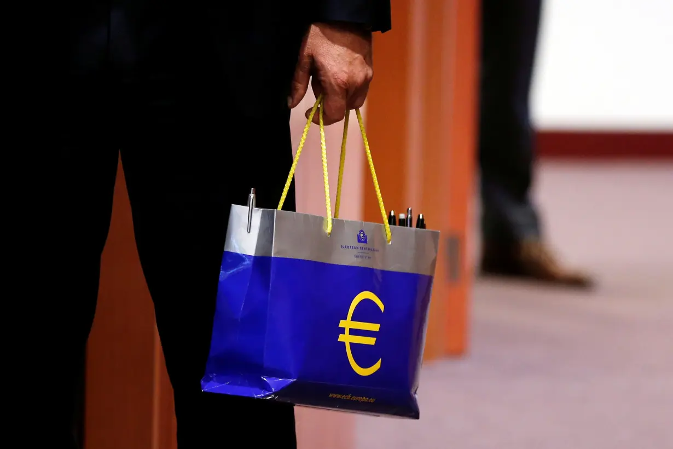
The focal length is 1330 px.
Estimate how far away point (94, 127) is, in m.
1.51
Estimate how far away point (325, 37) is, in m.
1.58
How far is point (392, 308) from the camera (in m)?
1.63
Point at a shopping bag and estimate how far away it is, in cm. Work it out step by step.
Position in the image: (322, 305)
Endpoints: (217, 295), (424, 319)
Span in pixels = sqrt((424 - 217)^2 + (319 - 295)^2) = 208 px
Real span ≈ 25.0 cm
Depth = focal length * real span / span in pixels = 1330 * 25.0 / 208 = 159.9 cm
